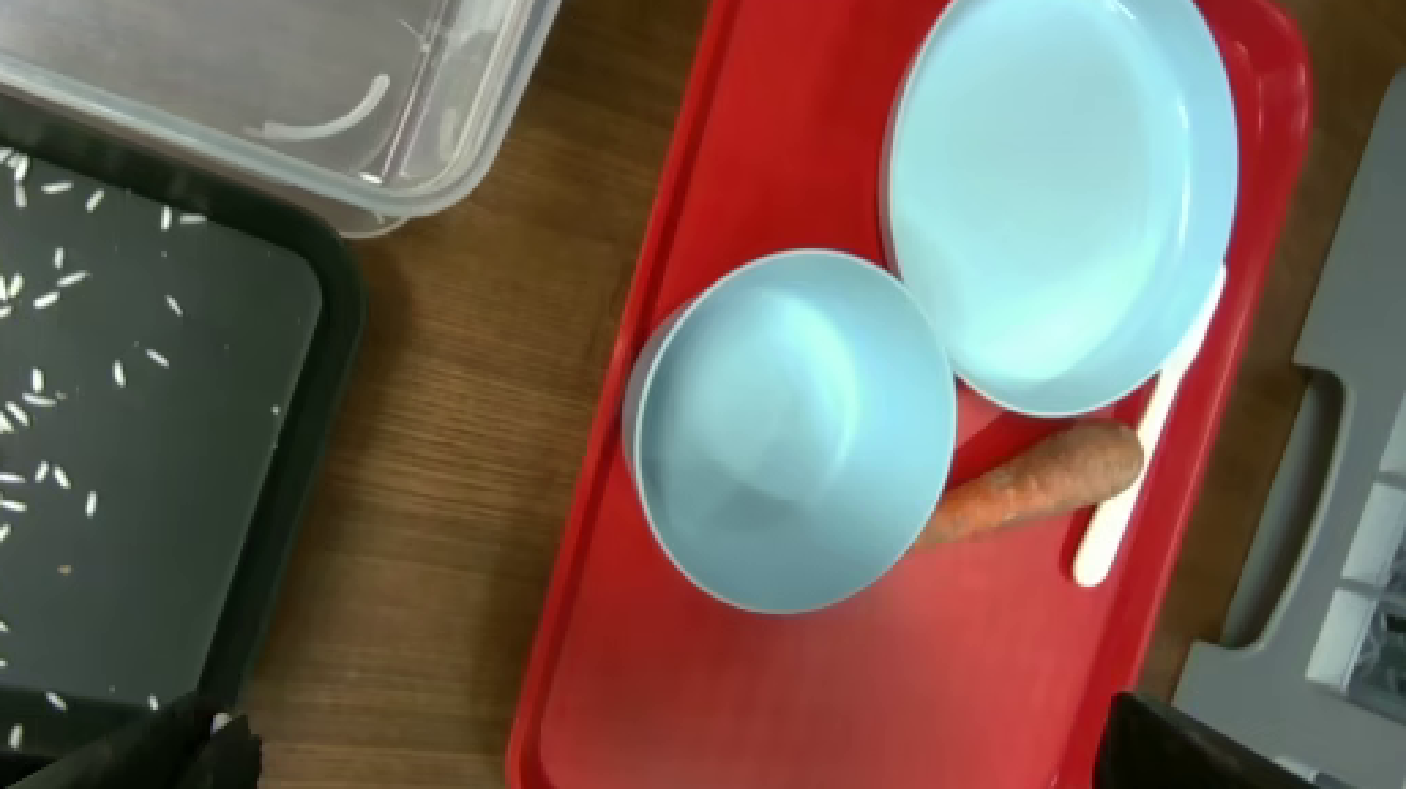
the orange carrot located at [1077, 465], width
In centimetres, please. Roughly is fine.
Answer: 3 centimetres
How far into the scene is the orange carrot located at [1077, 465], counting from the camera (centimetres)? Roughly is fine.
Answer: 36 centimetres
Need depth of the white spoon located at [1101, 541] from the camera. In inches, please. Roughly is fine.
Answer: 16 inches
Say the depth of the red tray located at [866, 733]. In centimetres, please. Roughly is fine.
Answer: 38 centimetres
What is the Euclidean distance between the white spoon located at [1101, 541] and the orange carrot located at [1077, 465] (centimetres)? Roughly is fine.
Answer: 7 centimetres
